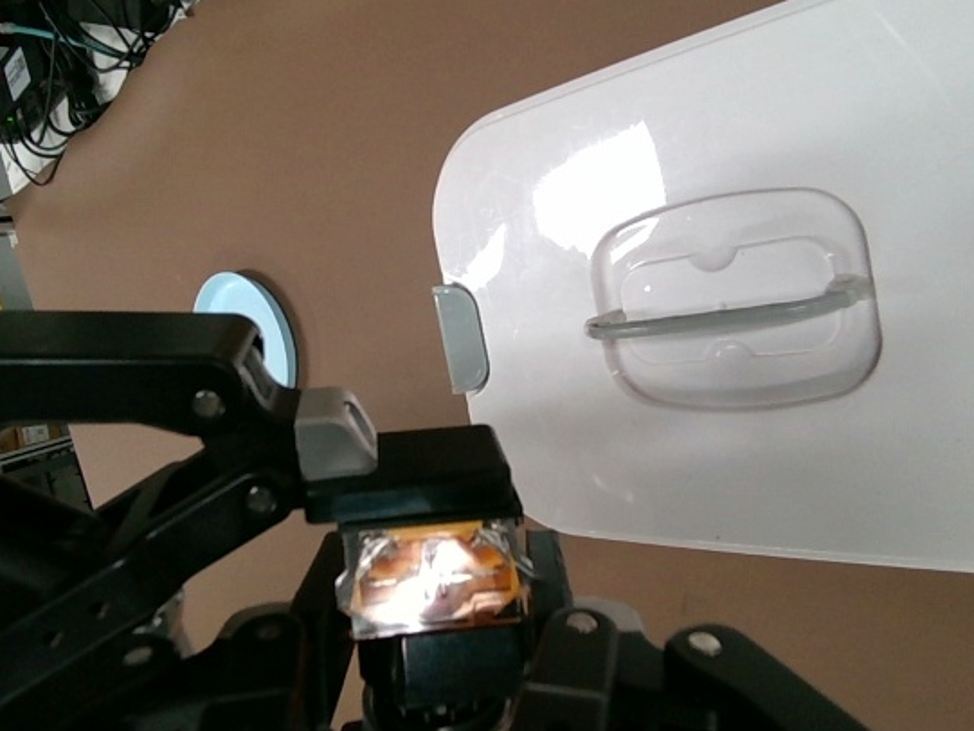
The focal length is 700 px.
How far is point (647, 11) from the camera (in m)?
0.468
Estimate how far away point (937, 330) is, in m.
0.263
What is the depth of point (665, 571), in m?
0.520
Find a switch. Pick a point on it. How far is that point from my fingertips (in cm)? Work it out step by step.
Where the fingertips would meet: at (440, 566), depth ≈ 16.4 cm
Switch: at (434, 578), depth ≈ 12.7 cm
Ahead = object depth - fingertip depth = 12.7 - 16.4 = -3.7 cm
Right of the fingertips ≈ 0.1 cm
Down from the fingertips ≈ -1.1 cm
Total distance = √(ahead² + right² + down²) = √((-3.7)² + 0.1² + (-1.1)²) = 3.9 cm
